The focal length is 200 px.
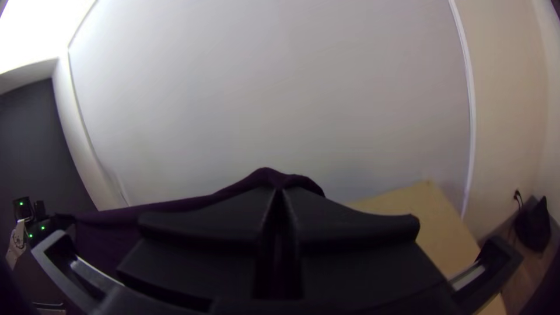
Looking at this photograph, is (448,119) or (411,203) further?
(448,119)

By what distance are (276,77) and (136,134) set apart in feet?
2.24

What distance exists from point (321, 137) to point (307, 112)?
0.09 metres

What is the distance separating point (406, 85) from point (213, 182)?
0.77 meters

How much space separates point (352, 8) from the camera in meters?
0.47

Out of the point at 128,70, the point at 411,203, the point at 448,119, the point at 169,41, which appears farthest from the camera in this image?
the point at 128,70

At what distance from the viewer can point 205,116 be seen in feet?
2.16

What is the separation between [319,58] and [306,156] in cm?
30.8

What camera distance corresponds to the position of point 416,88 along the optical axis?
20.04 inches

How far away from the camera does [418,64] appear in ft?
1.59

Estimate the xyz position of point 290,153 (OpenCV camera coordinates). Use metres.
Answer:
(0.031, 0.063, 0.648)

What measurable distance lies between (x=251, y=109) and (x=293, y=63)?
192 mm

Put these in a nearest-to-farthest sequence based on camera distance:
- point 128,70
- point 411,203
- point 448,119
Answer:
point 411,203
point 448,119
point 128,70

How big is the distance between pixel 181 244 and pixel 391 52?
0.63 m

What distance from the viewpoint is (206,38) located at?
0.57 m

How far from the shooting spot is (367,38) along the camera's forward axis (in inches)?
19.49

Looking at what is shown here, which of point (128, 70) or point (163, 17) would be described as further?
point (128, 70)

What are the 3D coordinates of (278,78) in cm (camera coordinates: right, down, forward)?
(-0.6, -16.4, 57.9)

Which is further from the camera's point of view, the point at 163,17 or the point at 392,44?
the point at 163,17

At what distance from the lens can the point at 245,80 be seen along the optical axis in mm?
597

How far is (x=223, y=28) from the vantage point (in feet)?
1.81

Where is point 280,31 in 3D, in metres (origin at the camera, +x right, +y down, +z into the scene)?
(-0.001, -0.298, 0.533)

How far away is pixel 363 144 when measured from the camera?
1.955 ft
